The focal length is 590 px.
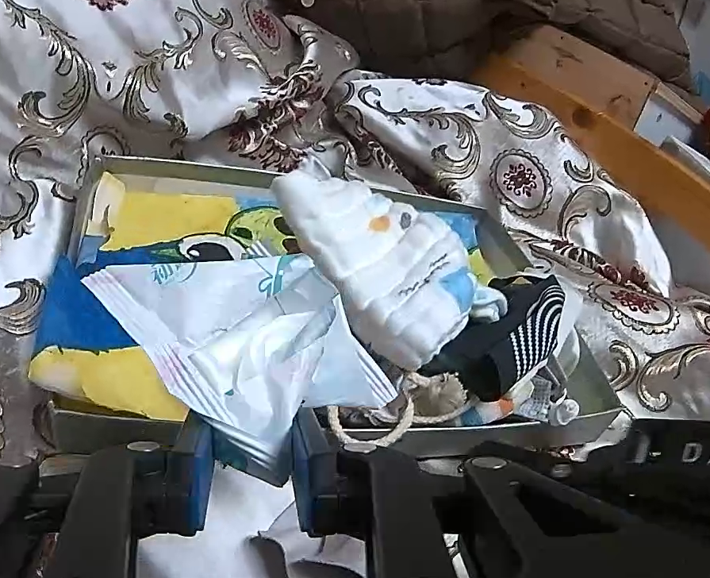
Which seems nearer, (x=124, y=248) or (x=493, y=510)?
(x=493, y=510)

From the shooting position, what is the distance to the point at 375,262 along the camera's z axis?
1.004 ft

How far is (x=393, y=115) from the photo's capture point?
2.262 feet

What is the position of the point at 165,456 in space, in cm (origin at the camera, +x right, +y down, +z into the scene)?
(-3.3, 3.0, 9.8)

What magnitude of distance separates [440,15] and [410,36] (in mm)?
51

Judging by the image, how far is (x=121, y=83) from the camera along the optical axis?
451 mm

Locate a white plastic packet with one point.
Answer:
(247, 345)

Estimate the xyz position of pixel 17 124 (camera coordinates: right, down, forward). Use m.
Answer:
(-0.273, -0.137, 0.414)

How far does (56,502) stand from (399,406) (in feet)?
0.77

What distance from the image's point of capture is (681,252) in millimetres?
573

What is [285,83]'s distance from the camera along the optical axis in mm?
568

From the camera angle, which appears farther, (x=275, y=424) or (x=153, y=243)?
(x=153, y=243)

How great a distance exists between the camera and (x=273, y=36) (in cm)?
62.9

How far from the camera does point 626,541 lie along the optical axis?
2.73 inches

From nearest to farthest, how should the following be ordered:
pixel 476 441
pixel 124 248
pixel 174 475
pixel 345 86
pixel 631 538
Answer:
pixel 631 538
pixel 174 475
pixel 476 441
pixel 124 248
pixel 345 86

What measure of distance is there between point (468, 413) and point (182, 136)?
350 millimetres

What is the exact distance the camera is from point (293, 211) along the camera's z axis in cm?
30.5

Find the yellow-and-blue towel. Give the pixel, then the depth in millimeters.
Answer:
(74,313), 306 millimeters

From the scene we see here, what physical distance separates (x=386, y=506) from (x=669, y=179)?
62.4 centimetres
